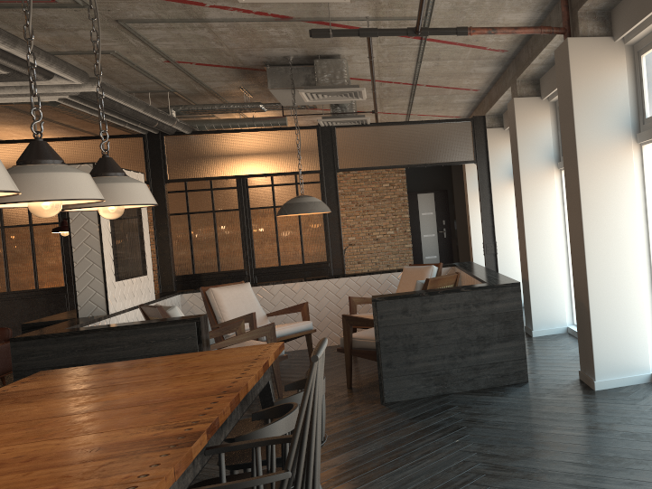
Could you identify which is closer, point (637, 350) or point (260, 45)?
point (637, 350)

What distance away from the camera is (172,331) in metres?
6.20

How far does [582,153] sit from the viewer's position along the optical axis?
5.36 m

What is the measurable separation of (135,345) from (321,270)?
5.32 metres

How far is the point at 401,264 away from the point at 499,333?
9.00 metres

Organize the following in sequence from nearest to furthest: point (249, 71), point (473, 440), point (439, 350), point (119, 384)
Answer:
point (119, 384)
point (473, 440)
point (439, 350)
point (249, 71)

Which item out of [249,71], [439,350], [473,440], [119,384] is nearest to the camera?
[119,384]

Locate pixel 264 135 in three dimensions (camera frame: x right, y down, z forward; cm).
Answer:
(-72, -138, 1035)

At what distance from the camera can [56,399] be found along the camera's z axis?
3.67 metres

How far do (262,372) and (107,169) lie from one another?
3.61 ft

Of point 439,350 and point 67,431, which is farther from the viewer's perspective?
point 439,350

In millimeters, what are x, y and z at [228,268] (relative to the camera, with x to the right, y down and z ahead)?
(-1234, 327, 11484)

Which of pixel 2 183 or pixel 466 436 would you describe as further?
pixel 466 436

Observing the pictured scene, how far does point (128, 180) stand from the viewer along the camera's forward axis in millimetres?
3777

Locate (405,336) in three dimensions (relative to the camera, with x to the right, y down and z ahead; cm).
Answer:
(60, 72, 608)

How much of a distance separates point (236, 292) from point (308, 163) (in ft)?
7.39

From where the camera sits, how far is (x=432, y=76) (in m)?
9.05

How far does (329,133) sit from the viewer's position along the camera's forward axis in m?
10.3

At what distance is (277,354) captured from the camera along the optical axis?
14.0 feet

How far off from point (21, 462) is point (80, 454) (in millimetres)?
153

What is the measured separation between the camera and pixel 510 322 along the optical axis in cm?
602

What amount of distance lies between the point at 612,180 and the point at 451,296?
5.20ft

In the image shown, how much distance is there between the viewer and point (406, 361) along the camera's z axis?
6.09 meters
